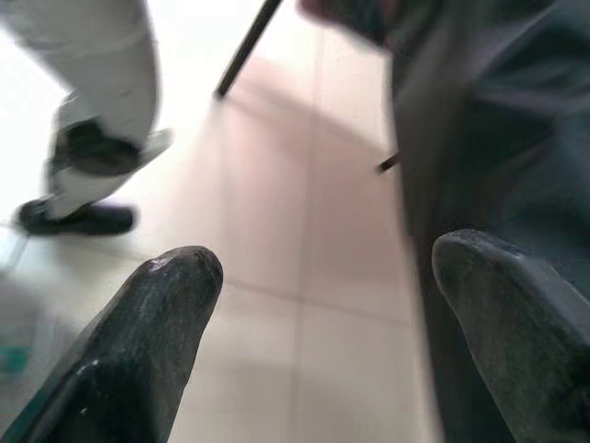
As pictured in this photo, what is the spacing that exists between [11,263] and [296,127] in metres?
0.67

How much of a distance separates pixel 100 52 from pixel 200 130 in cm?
56.5

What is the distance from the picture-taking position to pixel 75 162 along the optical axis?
378mm

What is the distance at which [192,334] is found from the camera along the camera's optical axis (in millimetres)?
88

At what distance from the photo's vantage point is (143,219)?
0.71 m

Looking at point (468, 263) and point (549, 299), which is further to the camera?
point (468, 263)

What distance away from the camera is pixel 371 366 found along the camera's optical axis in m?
0.84

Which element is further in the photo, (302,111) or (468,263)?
(302,111)

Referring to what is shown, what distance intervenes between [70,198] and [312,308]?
1.725 ft

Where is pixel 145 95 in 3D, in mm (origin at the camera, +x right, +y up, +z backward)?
(-132, 104, -327)

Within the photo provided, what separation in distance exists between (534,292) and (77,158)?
41.0cm

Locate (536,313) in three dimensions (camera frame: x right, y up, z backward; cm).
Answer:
(4.1, -1.7, -6.4)

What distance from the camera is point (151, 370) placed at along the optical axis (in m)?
0.07

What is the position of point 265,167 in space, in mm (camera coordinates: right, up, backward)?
(-72, 112, -882)

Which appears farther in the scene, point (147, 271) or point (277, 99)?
point (277, 99)

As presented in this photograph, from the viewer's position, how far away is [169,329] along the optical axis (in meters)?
0.07

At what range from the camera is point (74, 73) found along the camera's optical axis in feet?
0.93

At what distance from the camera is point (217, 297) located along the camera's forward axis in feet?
0.35

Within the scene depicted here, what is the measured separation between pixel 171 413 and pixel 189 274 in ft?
0.09

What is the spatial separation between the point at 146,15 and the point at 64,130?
0.491ft

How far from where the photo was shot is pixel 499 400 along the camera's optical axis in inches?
2.98

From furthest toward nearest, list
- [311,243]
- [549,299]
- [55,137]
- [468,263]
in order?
[311,243] → [55,137] → [468,263] → [549,299]

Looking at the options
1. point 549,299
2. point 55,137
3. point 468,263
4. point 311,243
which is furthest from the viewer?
point 311,243
